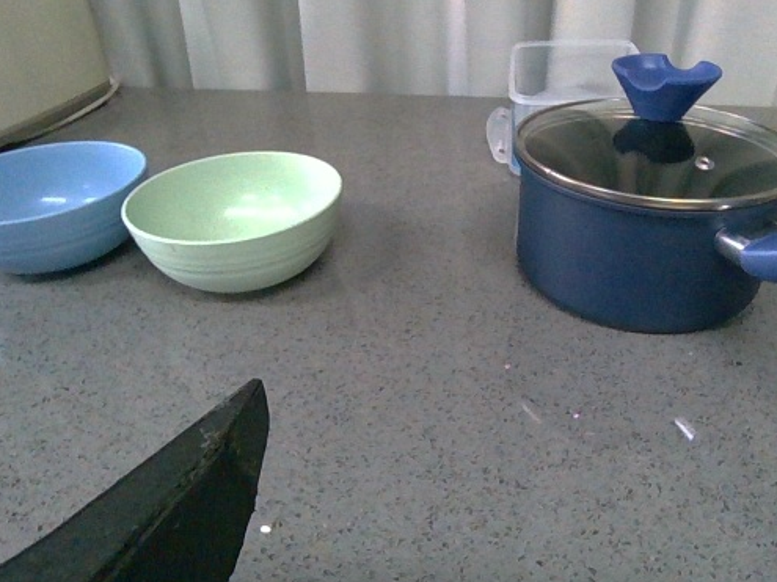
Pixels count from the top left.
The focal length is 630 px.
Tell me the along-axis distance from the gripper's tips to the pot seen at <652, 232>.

21.1 centimetres

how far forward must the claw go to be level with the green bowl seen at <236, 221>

33.1 centimetres

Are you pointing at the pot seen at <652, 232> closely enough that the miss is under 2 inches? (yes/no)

no

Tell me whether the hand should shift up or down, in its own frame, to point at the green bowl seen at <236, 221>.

down

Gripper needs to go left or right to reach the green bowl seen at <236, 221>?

left

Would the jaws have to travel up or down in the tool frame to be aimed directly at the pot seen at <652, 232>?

down

